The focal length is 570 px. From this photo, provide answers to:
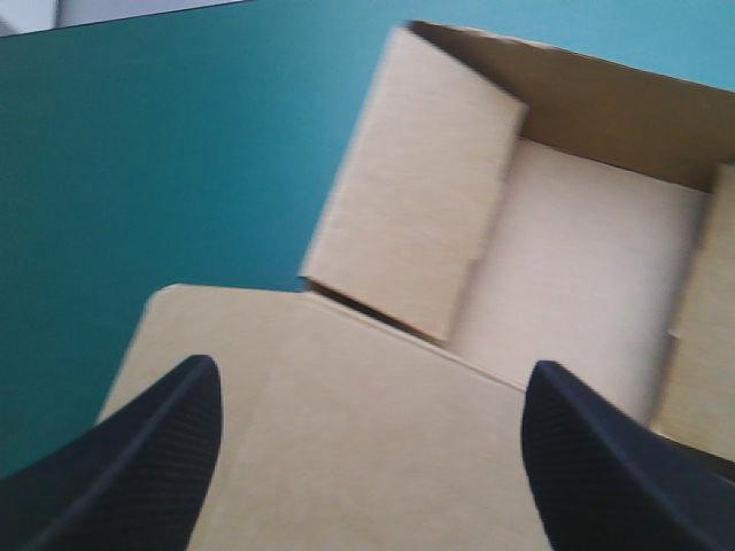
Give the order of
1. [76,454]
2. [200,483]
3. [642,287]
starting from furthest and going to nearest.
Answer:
[642,287]
[200,483]
[76,454]

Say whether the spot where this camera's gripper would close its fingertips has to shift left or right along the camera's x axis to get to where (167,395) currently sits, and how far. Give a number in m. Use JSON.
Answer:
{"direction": "left", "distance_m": 0.036}

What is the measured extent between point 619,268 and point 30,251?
0.490 m

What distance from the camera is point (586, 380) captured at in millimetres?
383

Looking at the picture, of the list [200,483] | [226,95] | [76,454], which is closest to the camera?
[76,454]

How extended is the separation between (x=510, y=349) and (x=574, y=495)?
1.019 feet

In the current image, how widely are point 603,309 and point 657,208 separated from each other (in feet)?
0.278

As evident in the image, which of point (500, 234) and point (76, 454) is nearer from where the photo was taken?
point (76, 454)

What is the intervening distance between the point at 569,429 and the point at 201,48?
1.759ft

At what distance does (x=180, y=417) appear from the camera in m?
0.098

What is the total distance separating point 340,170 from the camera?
0.471 meters

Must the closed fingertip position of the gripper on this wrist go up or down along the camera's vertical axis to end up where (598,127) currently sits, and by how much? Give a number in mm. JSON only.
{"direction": "up", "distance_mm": 116}

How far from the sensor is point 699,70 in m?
0.433

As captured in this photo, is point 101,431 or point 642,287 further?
point 642,287

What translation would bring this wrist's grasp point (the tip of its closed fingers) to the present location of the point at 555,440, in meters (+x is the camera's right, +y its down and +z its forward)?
(0.033, 0.003, -0.019)

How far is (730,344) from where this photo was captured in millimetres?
357

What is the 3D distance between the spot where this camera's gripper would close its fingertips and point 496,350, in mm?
295

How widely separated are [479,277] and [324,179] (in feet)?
0.495

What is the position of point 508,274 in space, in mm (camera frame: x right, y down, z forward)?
(104, 19, 415)

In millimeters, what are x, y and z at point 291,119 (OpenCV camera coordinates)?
(-66, -113, 496)

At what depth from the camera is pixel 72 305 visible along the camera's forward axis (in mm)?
484

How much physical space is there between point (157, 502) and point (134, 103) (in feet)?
1.699

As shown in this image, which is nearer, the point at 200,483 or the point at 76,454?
the point at 76,454

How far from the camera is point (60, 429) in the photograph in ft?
1.470

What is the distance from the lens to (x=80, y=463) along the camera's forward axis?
7.8cm

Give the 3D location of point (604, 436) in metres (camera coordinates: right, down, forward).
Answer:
(0.037, 0.029, 0.088)

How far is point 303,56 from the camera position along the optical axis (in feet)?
1.697
